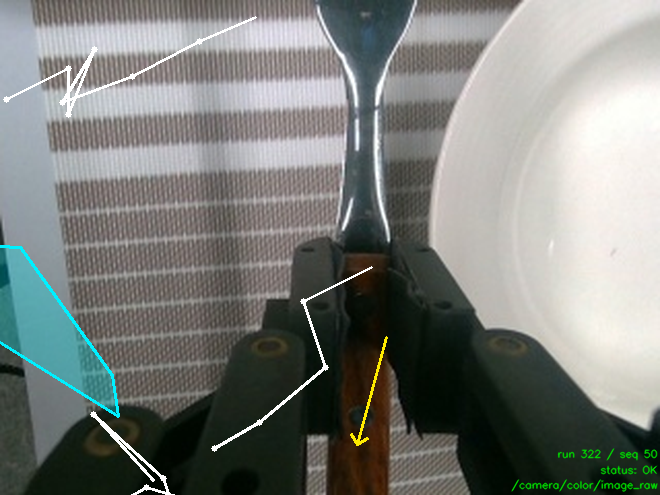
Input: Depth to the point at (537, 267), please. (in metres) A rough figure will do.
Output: ~0.19 m
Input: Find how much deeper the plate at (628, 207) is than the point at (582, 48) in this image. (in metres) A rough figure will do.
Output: ~0.03 m
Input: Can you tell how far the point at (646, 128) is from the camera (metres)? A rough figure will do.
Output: ~0.18 m
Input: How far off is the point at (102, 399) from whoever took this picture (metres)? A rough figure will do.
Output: ~0.18 m
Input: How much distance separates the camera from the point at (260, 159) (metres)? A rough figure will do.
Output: ~0.17 m
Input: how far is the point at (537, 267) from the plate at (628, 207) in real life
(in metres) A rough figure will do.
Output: ~0.05 m
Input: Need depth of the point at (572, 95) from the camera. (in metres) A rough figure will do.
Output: ~0.17 m
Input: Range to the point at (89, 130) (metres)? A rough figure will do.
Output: ~0.16 m
